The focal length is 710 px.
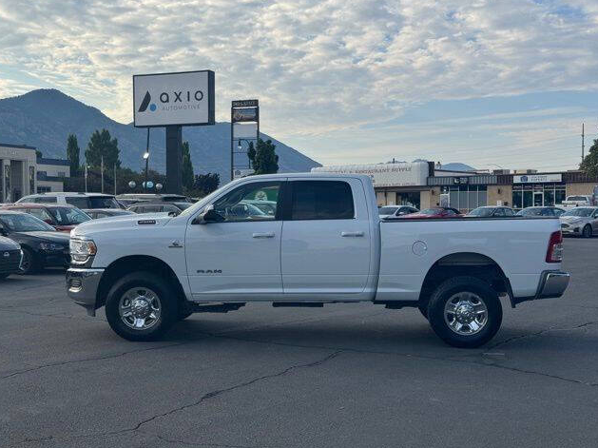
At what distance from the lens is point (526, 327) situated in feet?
31.5

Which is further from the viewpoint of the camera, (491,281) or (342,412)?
(491,281)

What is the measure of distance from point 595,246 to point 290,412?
23326 mm

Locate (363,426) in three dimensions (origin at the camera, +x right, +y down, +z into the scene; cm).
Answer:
(48, 152, 533)

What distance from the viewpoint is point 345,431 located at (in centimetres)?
522

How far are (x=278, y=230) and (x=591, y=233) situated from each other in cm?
2872

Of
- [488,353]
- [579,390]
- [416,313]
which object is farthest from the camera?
[416,313]

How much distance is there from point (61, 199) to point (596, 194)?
126 feet

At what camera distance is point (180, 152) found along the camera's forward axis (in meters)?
45.4

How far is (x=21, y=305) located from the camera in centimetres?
1162

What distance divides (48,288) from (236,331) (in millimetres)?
6156

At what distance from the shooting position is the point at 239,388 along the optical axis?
253 inches

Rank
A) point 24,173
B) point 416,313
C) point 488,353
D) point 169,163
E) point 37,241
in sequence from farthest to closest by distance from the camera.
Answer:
point 24,173
point 169,163
point 37,241
point 416,313
point 488,353

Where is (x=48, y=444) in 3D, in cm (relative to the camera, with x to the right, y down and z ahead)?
(-174, 154, 496)

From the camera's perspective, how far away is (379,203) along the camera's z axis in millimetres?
78567

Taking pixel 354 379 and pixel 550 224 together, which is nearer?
pixel 354 379

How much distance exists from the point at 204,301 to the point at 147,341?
842mm

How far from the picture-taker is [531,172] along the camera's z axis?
75.2 m

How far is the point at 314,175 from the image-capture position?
8.75m

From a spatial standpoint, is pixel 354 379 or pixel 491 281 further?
pixel 491 281

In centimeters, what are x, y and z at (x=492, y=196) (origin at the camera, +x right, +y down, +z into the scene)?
(1896, -269, 6945)

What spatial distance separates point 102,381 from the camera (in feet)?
21.9

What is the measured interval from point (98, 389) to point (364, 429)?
2.54 m
